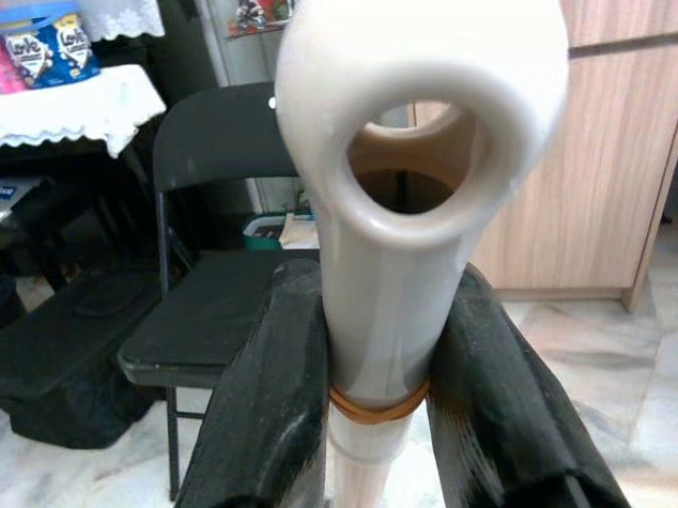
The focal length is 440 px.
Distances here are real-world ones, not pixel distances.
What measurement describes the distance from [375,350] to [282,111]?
1.56 inches

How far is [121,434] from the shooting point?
110.9cm

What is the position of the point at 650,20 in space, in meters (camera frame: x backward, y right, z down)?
(-0.845, 0.611, -0.458)

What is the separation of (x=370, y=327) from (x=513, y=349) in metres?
0.021

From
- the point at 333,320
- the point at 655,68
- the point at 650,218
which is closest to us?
the point at 333,320

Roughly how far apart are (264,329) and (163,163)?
934 millimetres

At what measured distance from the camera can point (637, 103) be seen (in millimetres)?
923

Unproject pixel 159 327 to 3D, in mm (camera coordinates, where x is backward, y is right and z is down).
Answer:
(-827, -340, 141)

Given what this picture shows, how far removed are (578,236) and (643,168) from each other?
214 mm

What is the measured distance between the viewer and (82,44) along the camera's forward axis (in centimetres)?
115.7

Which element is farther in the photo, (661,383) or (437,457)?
(661,383)

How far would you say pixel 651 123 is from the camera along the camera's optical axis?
93.8cm

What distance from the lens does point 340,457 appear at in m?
0.114

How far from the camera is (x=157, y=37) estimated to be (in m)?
1.325

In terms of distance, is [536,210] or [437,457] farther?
[536,210]

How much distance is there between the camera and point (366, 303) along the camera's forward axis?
0.064 m

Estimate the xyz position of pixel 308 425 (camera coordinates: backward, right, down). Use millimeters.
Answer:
(-58, -4, 23)

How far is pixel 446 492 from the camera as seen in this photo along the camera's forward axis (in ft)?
0.236

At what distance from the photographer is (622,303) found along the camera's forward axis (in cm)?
120.0

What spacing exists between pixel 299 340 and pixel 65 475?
1.273 metres

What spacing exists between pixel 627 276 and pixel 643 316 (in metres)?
0.154

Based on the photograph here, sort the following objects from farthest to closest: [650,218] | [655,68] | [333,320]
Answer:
[650,218] > [655,68] > [333,320]
